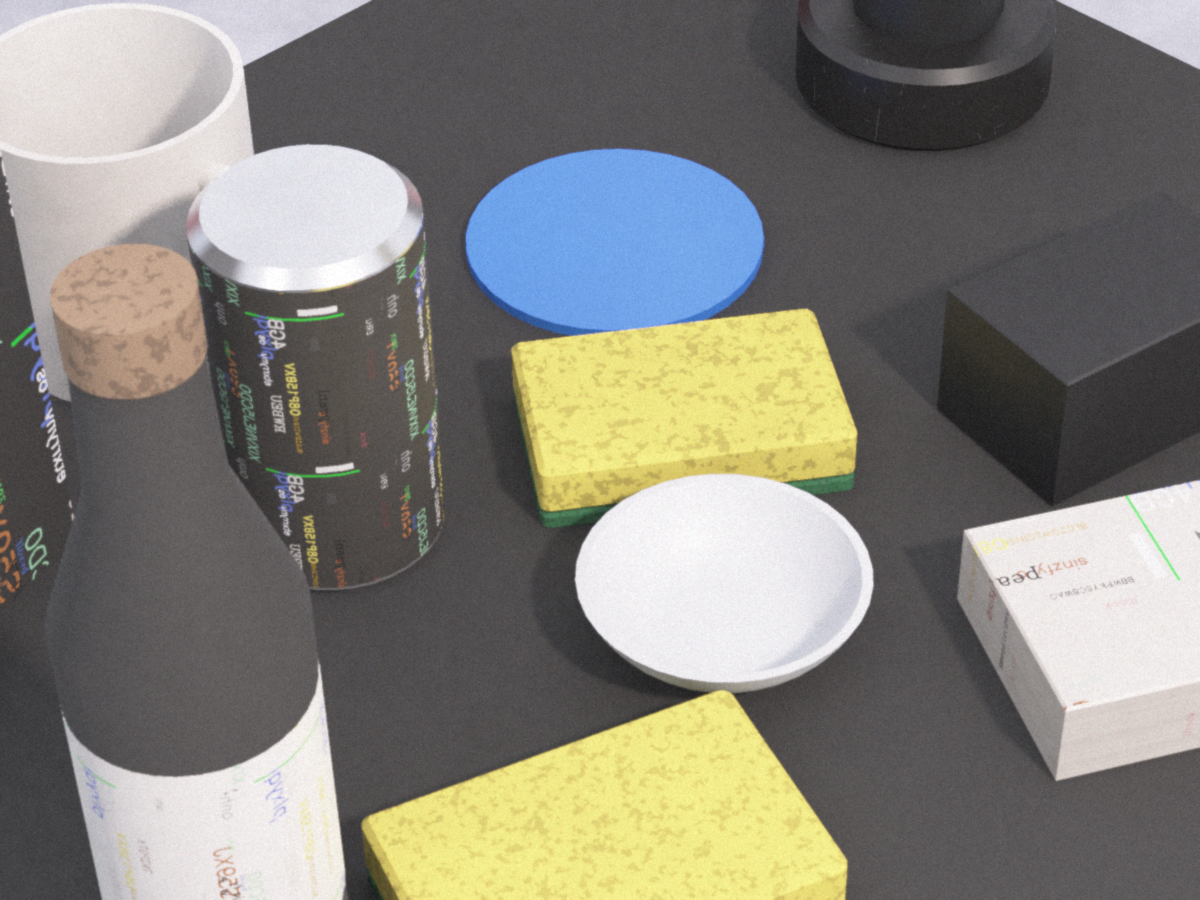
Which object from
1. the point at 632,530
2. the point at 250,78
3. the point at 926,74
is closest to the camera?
the point at 632,530

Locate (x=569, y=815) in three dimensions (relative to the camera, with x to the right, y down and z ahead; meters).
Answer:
(-0.008, 0.096, 0.721)

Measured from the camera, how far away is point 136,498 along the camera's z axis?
576 mm

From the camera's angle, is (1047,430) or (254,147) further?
(254,147)

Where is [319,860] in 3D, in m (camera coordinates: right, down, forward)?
(-0.068, 0.099, 0.659)

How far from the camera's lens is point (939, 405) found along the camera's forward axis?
2.870 feet

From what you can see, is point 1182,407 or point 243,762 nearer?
point 243,762

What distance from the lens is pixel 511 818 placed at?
0.720 metres

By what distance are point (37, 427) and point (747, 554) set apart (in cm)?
21.3

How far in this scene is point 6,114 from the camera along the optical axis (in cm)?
88.5

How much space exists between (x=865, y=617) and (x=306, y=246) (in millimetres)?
200

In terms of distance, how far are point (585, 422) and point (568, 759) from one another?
0.455ft

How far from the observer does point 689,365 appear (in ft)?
2.817

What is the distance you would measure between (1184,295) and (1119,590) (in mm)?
114

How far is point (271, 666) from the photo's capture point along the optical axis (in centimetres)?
60.6

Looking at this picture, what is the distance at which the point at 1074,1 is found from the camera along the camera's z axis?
2506 millimetres

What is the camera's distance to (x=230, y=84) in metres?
0.875

